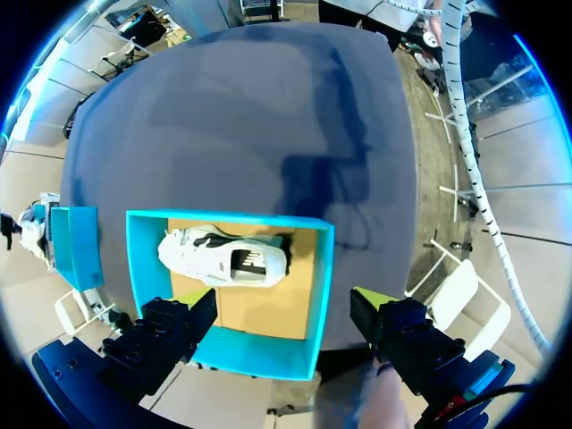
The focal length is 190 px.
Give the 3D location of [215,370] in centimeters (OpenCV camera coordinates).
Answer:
(-60.7, 133.7, 118.6)

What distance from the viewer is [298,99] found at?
37.7 centimetres

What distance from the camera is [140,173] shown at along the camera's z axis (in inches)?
16.33

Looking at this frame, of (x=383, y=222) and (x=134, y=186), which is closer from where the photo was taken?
(x=383, y=222)

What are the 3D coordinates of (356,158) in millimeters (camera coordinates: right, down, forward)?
(154, -130, 374)

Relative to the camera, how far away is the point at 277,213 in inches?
15.37

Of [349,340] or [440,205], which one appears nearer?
[349,340]

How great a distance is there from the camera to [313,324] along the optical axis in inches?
11.84

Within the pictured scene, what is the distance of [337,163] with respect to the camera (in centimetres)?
37.7

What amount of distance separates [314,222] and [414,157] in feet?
1.096

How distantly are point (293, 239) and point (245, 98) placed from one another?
1.158 feet

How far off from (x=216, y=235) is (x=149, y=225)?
16.5 centimetres

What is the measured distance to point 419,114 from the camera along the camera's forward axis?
3.430 feet

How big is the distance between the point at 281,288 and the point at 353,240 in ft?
0.610

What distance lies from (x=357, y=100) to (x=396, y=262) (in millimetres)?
395

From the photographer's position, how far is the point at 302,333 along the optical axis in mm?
391

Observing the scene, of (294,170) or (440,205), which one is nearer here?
(294,170)

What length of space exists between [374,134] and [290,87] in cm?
23.0

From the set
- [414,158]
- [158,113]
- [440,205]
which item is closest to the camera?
[414,158]

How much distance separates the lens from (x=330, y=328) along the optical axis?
394 millimetres

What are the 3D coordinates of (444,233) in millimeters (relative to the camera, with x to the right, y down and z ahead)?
(1253, 116, 1086)

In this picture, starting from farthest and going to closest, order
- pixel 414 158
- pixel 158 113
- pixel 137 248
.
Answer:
pixel 158 113 → pixel 414 158 → pixel 137 248

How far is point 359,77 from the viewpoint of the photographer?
36.1 centimetres
